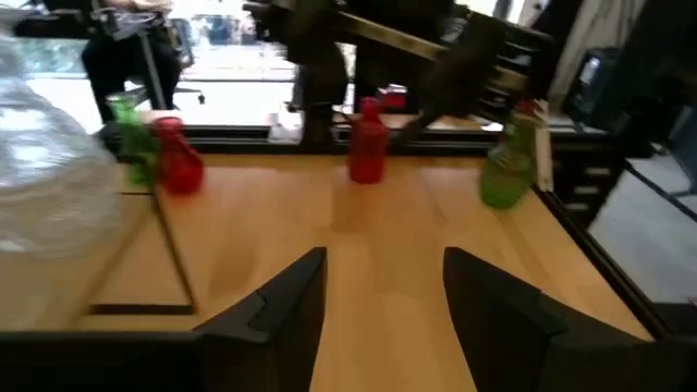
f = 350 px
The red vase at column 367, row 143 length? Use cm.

13.3 cm

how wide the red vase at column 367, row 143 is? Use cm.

5.5 cm

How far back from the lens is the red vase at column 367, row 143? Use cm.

52.1 cm

